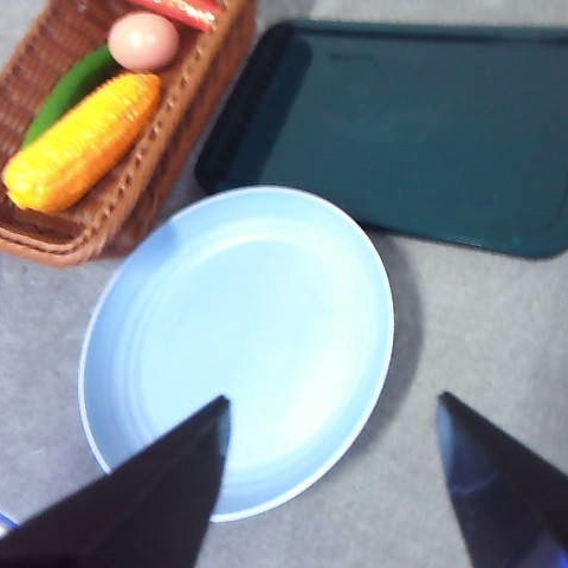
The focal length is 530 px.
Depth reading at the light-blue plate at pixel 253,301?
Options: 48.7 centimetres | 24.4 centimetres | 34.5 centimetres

34.5 centimetres

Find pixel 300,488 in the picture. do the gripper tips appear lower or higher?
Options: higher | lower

higher

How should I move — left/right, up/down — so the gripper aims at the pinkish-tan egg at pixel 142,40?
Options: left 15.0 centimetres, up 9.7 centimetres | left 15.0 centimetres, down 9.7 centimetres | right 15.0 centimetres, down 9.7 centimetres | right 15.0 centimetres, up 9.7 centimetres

left 15.0 centimetres, up 9.7 centimetres

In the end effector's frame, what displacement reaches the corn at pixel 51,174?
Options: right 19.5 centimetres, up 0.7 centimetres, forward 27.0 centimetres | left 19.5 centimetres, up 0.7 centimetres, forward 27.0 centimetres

left 19.5 centimetres, up 0.7 centimetres, forward 27.0 centimetres

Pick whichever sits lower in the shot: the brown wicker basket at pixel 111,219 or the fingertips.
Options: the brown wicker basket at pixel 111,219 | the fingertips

the fingertips

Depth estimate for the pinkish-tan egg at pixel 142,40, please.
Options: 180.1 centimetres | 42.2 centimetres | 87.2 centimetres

42.2 centimetres

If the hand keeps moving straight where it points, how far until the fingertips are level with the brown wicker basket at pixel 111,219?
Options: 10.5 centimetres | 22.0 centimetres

22.0 centimetres

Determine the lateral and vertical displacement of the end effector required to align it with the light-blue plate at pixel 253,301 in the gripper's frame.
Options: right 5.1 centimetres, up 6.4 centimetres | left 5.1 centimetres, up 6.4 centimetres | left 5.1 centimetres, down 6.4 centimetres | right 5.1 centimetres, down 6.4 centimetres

left 5.1 centimetres, down 6.4 centimetres

